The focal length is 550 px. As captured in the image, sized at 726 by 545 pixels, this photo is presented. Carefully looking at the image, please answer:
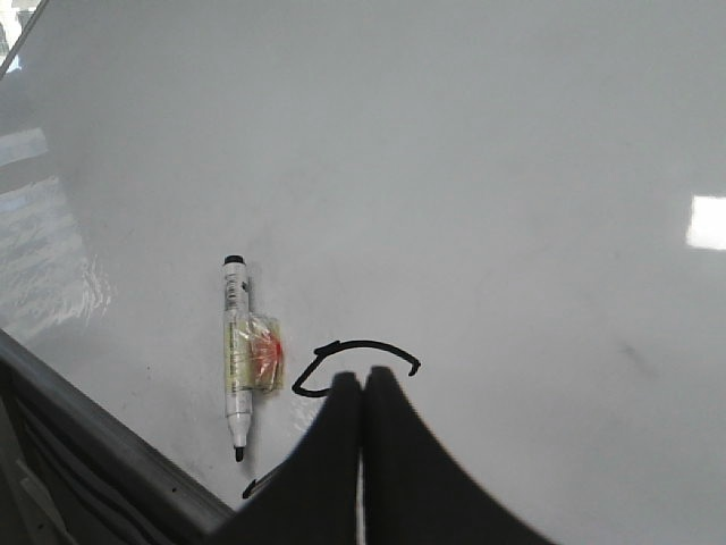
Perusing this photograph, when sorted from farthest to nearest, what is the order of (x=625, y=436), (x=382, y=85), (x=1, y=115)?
(x=1, y=115) → (x=382, y=85) → (x=625, y=436)

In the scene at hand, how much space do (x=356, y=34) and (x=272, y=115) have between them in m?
0.087

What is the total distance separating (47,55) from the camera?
27.73 inches

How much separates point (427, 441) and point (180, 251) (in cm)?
38.2

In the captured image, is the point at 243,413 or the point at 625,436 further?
the point at 243,413

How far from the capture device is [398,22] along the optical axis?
0.395m

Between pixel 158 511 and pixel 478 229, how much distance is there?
0.890ft

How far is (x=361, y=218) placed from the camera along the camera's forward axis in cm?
35.3

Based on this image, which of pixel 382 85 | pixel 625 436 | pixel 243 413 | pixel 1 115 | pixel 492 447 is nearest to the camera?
pixel 625 436

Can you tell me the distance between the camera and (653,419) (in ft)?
0.773

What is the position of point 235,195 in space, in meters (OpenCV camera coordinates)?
(-0.101, -0.049, 0.423)

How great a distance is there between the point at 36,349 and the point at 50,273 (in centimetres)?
7.4

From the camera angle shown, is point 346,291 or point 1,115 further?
point 1,115

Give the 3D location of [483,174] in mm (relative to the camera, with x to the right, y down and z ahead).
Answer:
(66, -49, 318)

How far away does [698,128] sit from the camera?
26.6cm

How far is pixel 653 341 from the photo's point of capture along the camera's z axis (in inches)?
9.67

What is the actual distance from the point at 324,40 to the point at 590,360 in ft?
1.013

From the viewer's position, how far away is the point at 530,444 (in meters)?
0.257

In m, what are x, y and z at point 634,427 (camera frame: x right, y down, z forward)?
(0.114, 0.071, 0.238)

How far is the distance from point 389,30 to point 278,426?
0.916 ft

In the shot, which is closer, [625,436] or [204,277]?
[625,436]

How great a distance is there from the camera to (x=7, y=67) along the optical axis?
0.759m

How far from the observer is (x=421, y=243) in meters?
0.324
